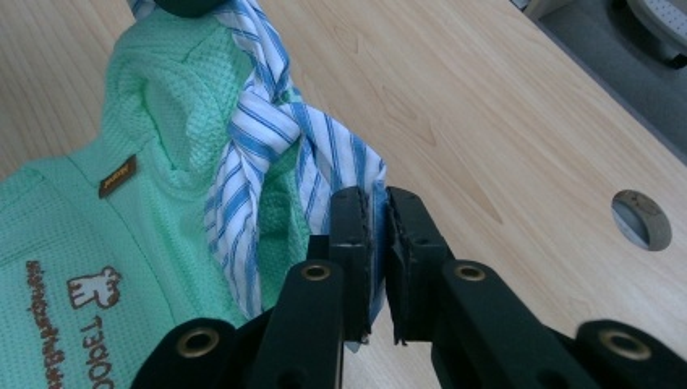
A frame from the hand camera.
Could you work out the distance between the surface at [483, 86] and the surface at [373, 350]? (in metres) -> 0.225
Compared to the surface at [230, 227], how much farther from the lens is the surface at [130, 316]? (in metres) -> 0.085
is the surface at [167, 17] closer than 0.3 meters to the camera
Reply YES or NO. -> YES
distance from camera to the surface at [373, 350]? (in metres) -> 0.192
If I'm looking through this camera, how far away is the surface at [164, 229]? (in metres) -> 0.176
